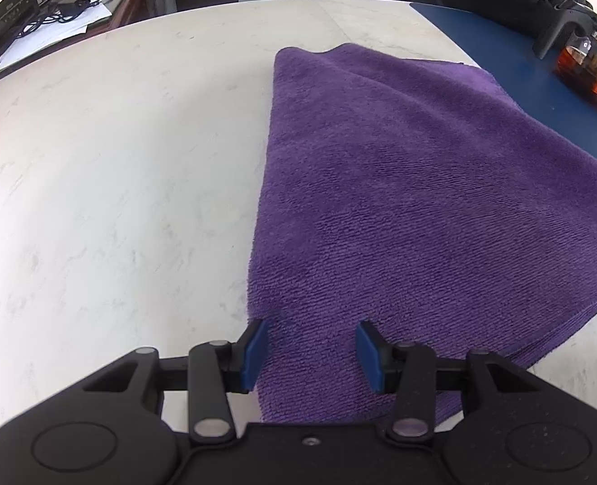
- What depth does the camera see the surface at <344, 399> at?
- I'd estimate 5.3 inches.
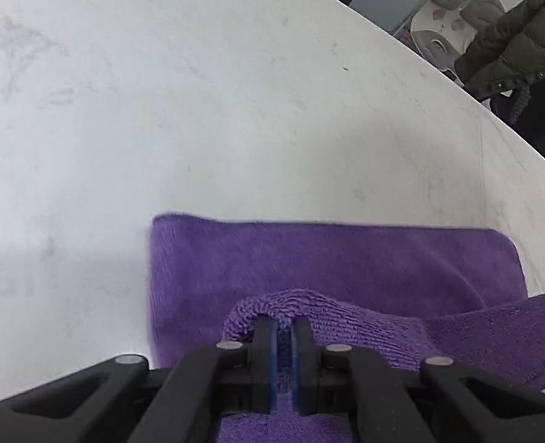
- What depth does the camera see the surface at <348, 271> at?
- I'd estimate 12.0 inches.
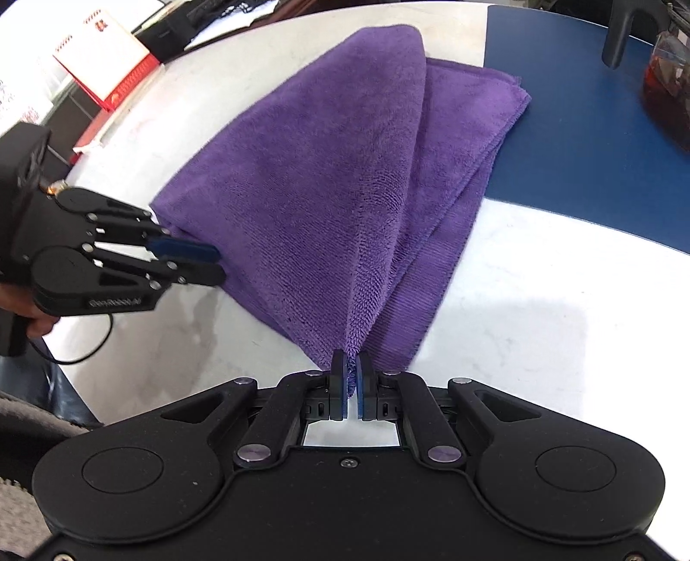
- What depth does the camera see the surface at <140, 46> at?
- I'd estimate 19.0 inches.
